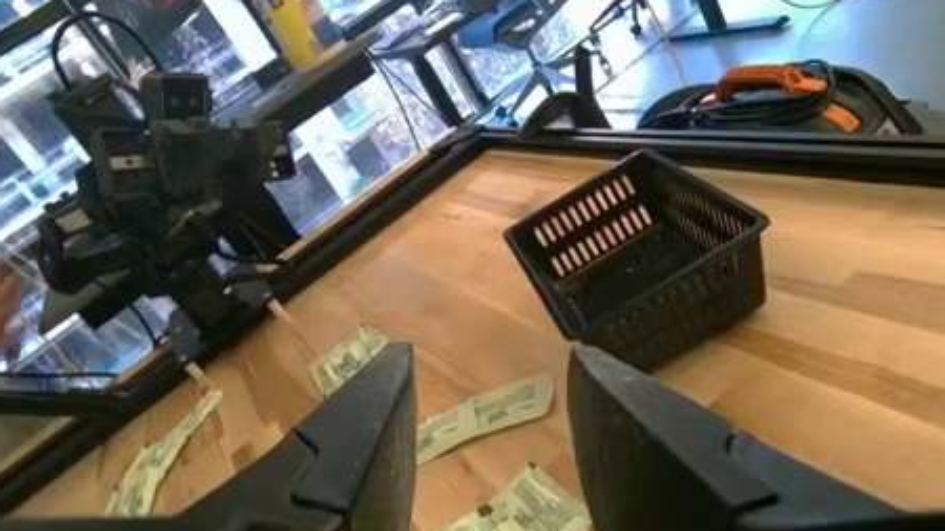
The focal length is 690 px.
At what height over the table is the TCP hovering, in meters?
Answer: about 0.185 meters
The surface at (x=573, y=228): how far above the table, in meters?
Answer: about 0.031 meters
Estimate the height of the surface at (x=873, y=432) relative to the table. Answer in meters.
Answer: about 0.000 meters
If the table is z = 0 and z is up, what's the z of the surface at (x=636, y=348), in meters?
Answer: about 0.022 meters
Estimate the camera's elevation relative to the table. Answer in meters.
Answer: about 0.246 meters
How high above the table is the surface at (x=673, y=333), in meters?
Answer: about 0.019 meters
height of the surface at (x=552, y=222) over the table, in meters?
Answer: about 0.042 meters
